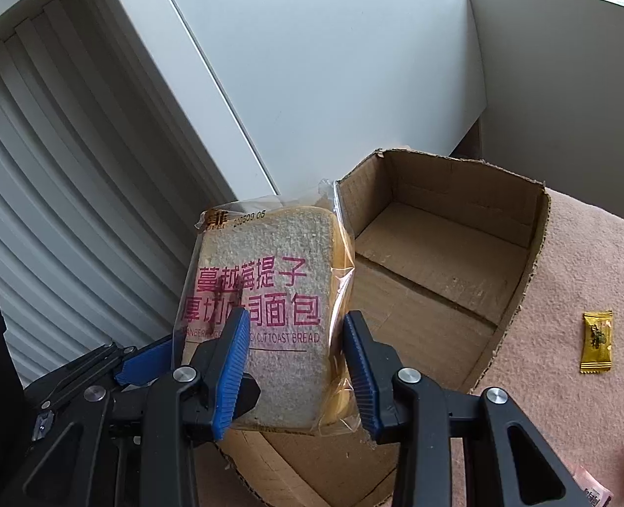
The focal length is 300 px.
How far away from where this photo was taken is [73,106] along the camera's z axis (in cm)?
22.5

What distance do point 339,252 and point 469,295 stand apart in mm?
139

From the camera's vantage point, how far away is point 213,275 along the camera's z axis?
140 millimetres

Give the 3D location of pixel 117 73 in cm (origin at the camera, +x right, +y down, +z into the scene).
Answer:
(-21.2, -19.8, 24.0)

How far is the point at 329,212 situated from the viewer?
0.134 m

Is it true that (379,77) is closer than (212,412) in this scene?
No

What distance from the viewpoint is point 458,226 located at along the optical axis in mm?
253

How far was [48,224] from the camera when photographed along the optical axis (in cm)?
25.6

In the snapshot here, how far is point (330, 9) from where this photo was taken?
0.250m

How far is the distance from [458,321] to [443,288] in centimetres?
3.1

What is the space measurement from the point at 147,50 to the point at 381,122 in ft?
0.987

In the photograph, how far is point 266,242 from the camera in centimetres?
13.5

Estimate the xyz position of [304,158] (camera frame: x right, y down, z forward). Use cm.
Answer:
(-0.8, -10.0, 30.9)

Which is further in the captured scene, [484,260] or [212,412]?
[484,260]

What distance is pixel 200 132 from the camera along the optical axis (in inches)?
8.50

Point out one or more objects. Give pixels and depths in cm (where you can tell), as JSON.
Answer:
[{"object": "cardboard box", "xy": [443, 274], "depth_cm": 22.8}, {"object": "yellow sachet", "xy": [596, 343]}]

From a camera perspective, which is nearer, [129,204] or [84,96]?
[84,96]

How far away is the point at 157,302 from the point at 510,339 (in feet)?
1.409
